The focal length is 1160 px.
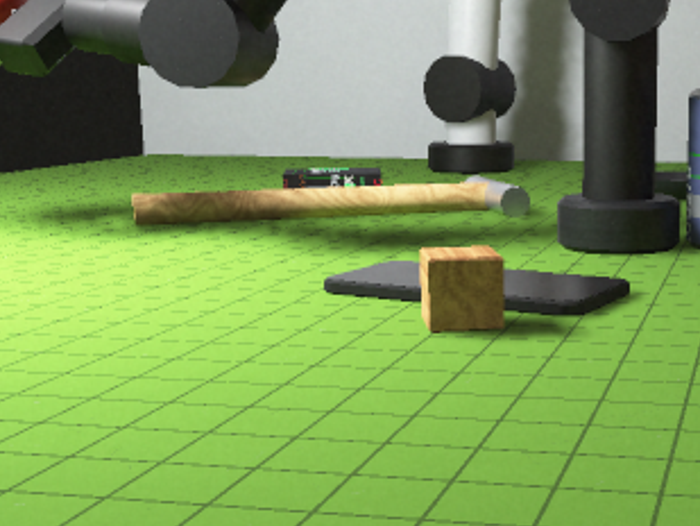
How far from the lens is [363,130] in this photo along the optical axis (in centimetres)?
171.2

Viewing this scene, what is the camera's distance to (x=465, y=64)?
1.397 m

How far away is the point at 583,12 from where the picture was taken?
2.461ft

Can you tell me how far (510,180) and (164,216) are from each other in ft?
1.614

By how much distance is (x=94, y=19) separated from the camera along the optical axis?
2.707 feet

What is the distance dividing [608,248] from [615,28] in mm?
144

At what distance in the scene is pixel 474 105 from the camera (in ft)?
4.586

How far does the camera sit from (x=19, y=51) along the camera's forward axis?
83.3cm

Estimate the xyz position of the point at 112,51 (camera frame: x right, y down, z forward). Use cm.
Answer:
(-15.4, -14.1, 82.6)

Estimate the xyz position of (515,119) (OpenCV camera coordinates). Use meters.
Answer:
(0.233, -0.203, 1.631)

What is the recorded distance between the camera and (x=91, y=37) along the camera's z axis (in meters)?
0.832

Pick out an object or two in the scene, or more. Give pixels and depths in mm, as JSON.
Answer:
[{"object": "phone", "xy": [517, 289], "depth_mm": 608}, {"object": "hammer", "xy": [329, 202], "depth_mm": 989}]

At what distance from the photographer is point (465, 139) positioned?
1429 mm
